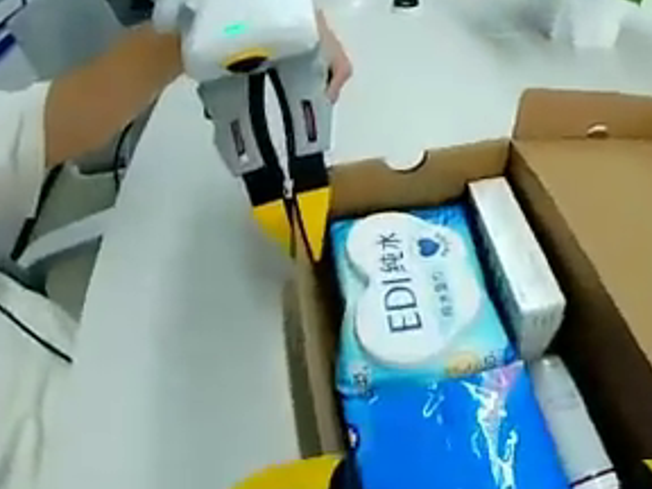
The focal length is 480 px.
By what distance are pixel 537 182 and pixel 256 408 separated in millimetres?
233

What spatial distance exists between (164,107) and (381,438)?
57.0 cm

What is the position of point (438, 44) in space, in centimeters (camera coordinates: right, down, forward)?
(15.2, -30.1, 65.6)

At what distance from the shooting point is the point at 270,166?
288mm

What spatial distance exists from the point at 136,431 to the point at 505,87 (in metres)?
0.54

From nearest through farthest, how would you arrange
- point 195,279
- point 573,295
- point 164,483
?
point 573,295
point 164,483
point 195,279

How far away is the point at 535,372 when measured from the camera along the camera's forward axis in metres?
0.24

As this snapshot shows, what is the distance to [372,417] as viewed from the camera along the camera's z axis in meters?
0.22

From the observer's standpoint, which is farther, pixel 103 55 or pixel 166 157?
pixel 166 157

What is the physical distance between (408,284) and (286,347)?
0.11 meters

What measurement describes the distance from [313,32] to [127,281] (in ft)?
0.93

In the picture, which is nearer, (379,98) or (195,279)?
(195,279)

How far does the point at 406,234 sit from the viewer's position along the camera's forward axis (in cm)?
29.4

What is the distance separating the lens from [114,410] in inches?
12.44

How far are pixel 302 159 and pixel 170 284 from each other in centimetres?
18.0

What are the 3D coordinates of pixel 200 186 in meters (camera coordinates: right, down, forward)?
(-0.133, -0.058, 0.482)

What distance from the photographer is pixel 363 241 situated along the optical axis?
296 mm

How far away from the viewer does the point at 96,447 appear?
29.7cm

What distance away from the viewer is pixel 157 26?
0.22 meters

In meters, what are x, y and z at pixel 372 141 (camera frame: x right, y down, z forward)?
(0.046, -0.106, 0.487)

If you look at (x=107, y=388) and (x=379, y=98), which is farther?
(x=379, y=98)

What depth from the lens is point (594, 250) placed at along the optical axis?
0.742 feet

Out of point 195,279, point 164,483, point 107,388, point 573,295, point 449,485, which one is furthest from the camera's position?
point 195,279
